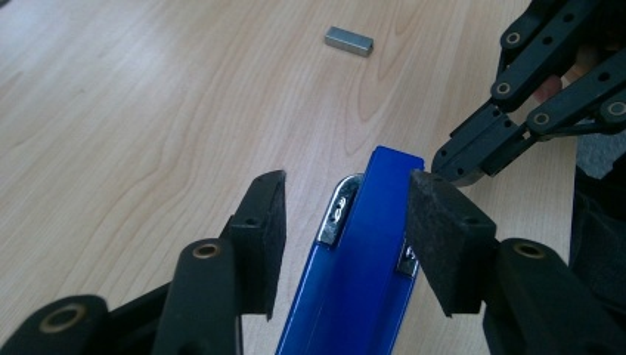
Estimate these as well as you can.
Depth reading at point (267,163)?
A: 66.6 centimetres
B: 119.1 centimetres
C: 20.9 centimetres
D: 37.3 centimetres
C
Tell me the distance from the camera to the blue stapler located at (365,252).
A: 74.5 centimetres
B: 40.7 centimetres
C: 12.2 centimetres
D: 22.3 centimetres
C
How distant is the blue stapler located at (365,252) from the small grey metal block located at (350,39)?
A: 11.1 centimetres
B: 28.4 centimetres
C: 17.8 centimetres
C
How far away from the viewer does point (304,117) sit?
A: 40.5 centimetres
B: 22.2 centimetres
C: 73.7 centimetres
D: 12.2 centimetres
B
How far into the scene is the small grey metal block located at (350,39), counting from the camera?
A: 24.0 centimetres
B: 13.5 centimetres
A
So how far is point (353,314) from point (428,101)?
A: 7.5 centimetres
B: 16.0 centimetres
B
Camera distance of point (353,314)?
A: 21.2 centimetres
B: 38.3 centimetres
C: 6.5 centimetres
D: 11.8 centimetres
D
